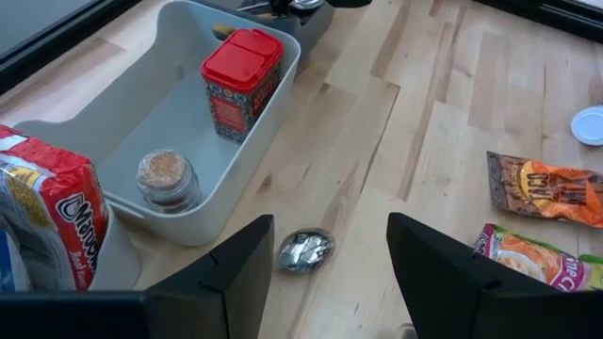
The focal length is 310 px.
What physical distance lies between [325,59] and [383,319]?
300 millimetres

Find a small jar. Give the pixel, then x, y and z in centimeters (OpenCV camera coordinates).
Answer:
(167, 179), at (-9.1, 0.5, 20.3)

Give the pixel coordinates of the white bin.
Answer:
[247, 165]

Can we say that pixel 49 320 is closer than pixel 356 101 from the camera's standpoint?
Yes

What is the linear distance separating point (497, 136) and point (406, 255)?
0.34 metres

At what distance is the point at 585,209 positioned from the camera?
0.29 meters

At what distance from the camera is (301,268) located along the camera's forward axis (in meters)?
0.24

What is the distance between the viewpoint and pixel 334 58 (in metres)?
0.39

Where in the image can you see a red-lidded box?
(238,84)

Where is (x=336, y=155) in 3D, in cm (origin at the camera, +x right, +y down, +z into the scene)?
(3.3, -1.7, 31.1)

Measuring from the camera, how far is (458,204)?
298 mm

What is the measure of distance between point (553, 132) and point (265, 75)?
360 mm

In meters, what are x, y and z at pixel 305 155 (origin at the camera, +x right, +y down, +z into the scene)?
(0.002, -0.016, 0.306)

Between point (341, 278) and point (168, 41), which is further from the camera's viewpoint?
point (168, 41)

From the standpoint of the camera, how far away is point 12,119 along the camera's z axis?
28.6 cm

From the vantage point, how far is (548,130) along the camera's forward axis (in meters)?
0.37

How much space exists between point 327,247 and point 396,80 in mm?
239

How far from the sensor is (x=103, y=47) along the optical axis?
0.35m

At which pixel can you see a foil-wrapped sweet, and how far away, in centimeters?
[304,250], 24.9 centimeters

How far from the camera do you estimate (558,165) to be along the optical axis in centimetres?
34.2
